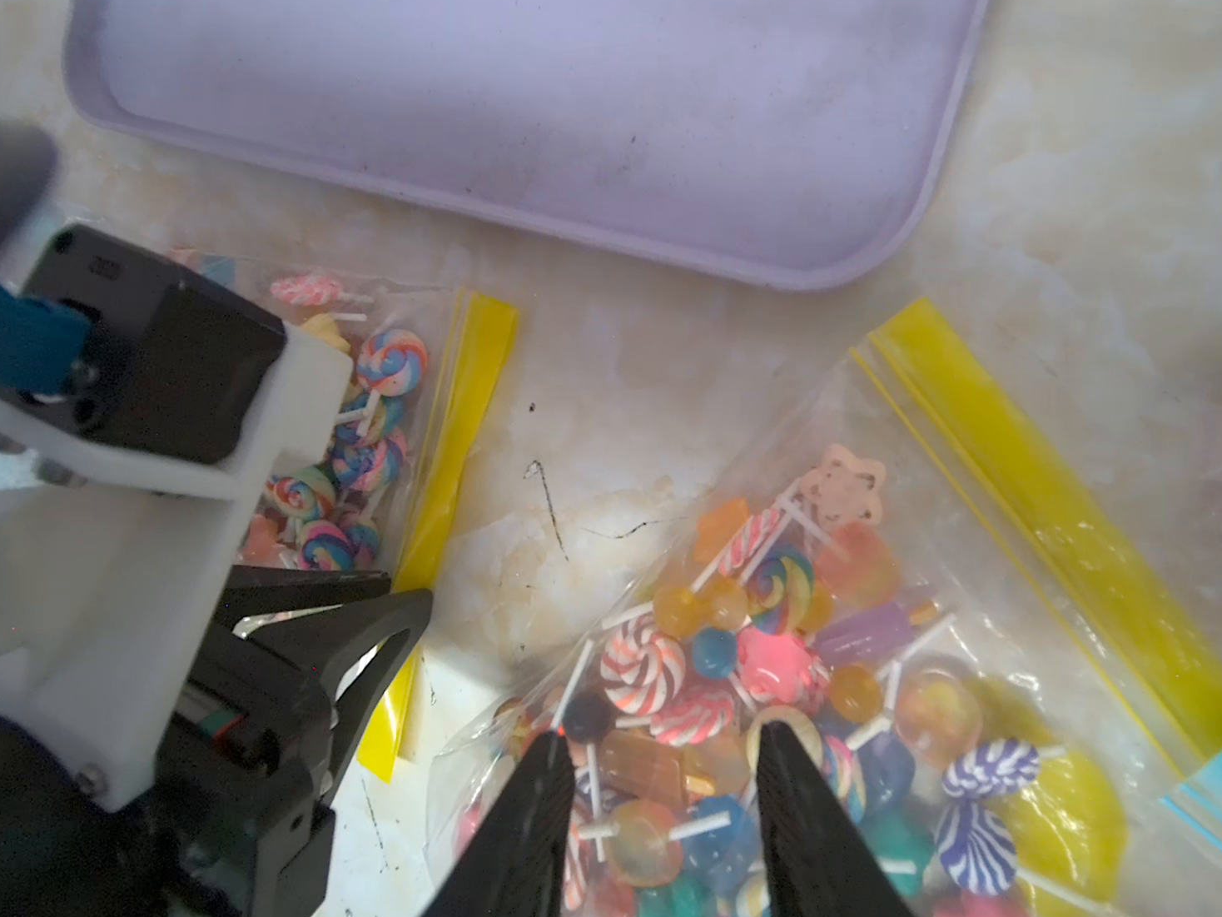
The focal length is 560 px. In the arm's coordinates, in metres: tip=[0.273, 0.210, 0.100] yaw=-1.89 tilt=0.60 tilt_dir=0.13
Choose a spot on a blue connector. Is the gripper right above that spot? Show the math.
Blue connector: at (4, 341)
Where the gripper would land: (741, 644)
Offset right in the picture ≈ -0.100 m
Offset up in the picture ≈ 0.065 m
Picture right, in the arm's axes = (cos(yaw), sin(yaw)) = (cos(-1.89), sin(-1.89)) = (-0.314, -0.949)
Picture up, in the arm's axes = (-sin(yaw), cos(yaw)) = (0.949, -0.314)
Move = offset right * picture right + offset up * picture up = -0.100 * (-0.314, -0.949) + 0.065 * (0.949, -0.314) = (0.093, 0.074) m
New position = tip + move = (0.273, 0.210) + (0.093, 0.074) = (0.366, 0.284) m
Length of the move = sqrt(0.093^2 + 0.074^2) = 0.119 m
Lined up (within 0.02 m)? 0.119 >= 0.02, so no
